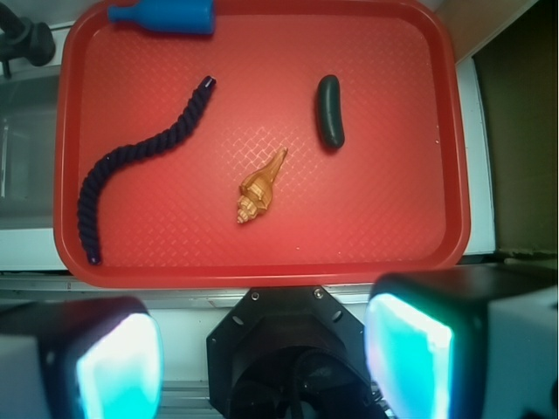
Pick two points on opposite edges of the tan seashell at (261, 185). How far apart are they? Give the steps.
Physical size ≈ 2.7 cm
Opposite edges: (244, 180), (272, 189)
Size in the image = sqrt((272 - 244)^2 + (189 - 180)^2) = 29 px
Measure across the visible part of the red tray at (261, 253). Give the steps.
Physical size ≈ 40.4 cm
Opposite edges: (57, 144), (463, 144)
Size in the image = 463 - 57 = 406 px
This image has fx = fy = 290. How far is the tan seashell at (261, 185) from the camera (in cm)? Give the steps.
Distance = focal length * physical size / size in the image = 290 * 2.7 / 29 = 27.0 cm
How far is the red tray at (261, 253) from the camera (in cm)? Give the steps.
Distance = focal length * physical size / size in the image = 290 * 40.4 / 406 = 28.9 cm
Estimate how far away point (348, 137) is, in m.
0.289
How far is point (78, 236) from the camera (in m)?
0.272
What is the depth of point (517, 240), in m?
0.266
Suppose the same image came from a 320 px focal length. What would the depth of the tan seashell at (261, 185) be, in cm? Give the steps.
Distance = focal length * physical size / size in the image = 320 * 2.7 / 29 = 29.8 cm
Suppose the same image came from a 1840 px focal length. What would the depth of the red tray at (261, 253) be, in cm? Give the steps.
Distance = focal length * physical size / size in the image = 1840 * 40.4 / 406 = 183.1 cm
